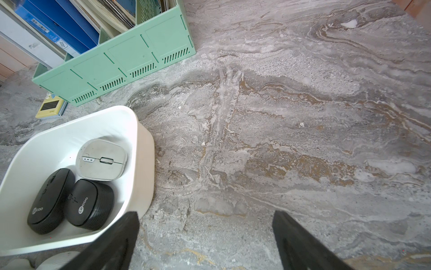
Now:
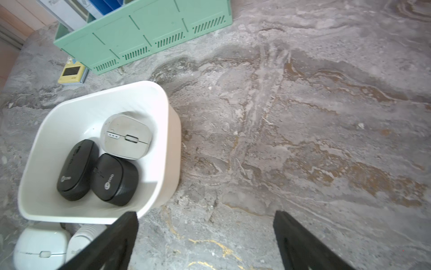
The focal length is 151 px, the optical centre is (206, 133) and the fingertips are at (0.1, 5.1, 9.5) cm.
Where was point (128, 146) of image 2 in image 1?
[102, 168]
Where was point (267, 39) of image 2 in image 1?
[224, 64]
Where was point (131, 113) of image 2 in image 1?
[107, 138]
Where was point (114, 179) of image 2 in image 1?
[88, 202]
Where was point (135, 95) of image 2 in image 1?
[110, 120]
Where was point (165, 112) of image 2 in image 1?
[135, 130]
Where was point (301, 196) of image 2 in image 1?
[261, 192]
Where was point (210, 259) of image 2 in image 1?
[185, 269]
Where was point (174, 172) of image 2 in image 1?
[147, 186]
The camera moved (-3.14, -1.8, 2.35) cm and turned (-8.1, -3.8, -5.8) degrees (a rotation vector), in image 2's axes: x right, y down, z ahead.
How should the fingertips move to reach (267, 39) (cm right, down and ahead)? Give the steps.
Same point in image 1: (224, 64)
Lens distortion: small
With the camera's turn undone = (224, 64) rotated by (8.1, 3.8, 5.8) degrees = (245, 38)
Parallax in x = 245 - 267 = -22 px
Pixels from centre = 245 - 206 = 39 px
Depth = (focal length × move right - pixels from centre × move ahead) / parallax = (151 × (-3.14) - 39 × 2.35) / (-22) = (-474.14 - 91.65) / (-22) = -565.79 / (-22) = 25.7 cm
Right of the camera ≈ 10.3 cm
Down from the camera ≈ -14.8 cm
From the fingertips = (right, down, depth) - fingertips = (10.3, -14.8, 25.7) - (0.1, 5.1, 9.5) = (10.2, -19.9, 16.2) cm
Would the fingertips close on that exact spot? no
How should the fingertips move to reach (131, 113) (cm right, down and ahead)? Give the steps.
Same point in image 1: (107, 138)
Lens distortion: small
With the camera's turn undone = (107, 138) rotated by (8.1, 3.8, 5.8) degrees = (121, 108)
Parallax in x = 121 - 131 = -10 px
Pixels from centre = 121 - 206 = -85 px
Depth = (focal length × move right - pixels from centre × move ahead) / parallax = (151 × (-3.14) - (-85) × 2.35) / (-10) = (-474.14 - (-199.75)) / (-10) = -274.39 / (-10) = 27.4 cm
Right of the camera ≈ -13.7 cm
Down from the camera ≈ -3.2 cm
From the fingertips = (right, down, depth) - fingertips = (-13.7, -3.2, 27.4) - (0.1, 5.1, 9.5) = (-13.8, -8.3, 17.9) cm
Would the fingertips close on that exact spot? no
